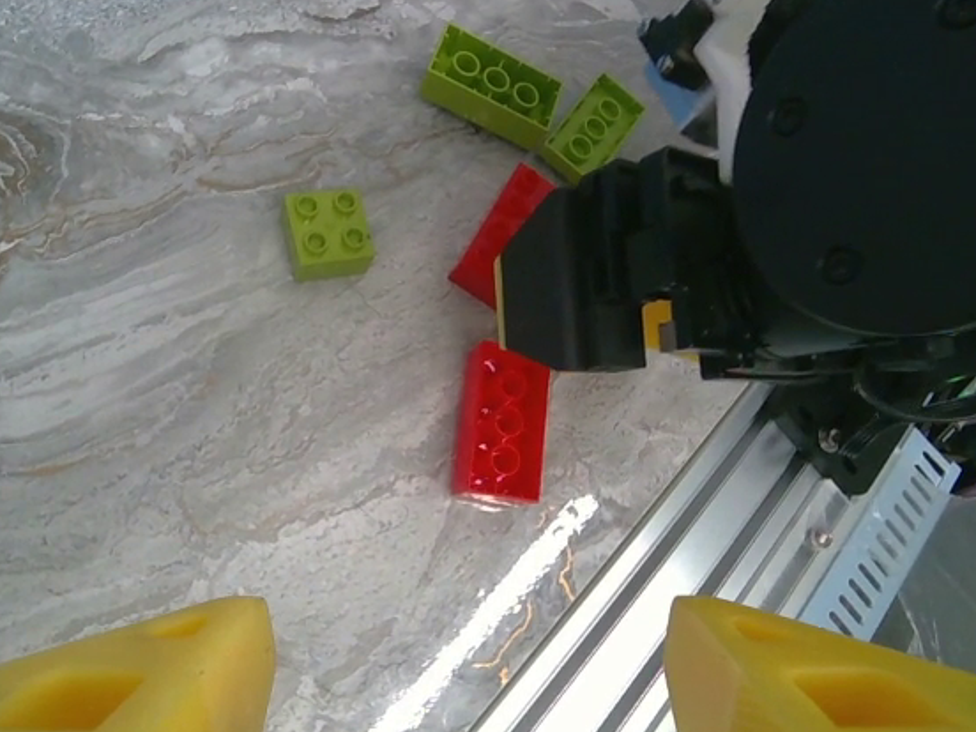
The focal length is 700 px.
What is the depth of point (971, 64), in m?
0.10
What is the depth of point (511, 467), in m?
0.28
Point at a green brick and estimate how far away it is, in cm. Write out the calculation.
Location: (480, 82)
Edges: (433, 59), (552, 117)
Size in the image = √((552 − 433)² + (117 − 59)²) = 132 px
True size ≈ 6.4 cm
Depth = focal length × true size ÷ size in the image = 700 × 6.4 ÷ 132 = 33.9 cm
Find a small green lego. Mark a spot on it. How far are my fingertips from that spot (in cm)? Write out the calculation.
Where the fingertips would meet: at (469, 635), depth ≈ 9.3 cm
Small green lego: at (605, 115), depth ≈ 35.7 cm
Ahead = object depth − fingertip depth = 35.7 − 9.3 = 26.4 cm
Right of the fingertips ≈ 7.4 cm
Down from the fingertips ≈ -16.9 cm
Straight-line distance = √(ahead² + right² + down²) = √(26.4² + 7.4² + (-16.9)²) = 32.2 cm
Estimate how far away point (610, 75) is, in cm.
38.3
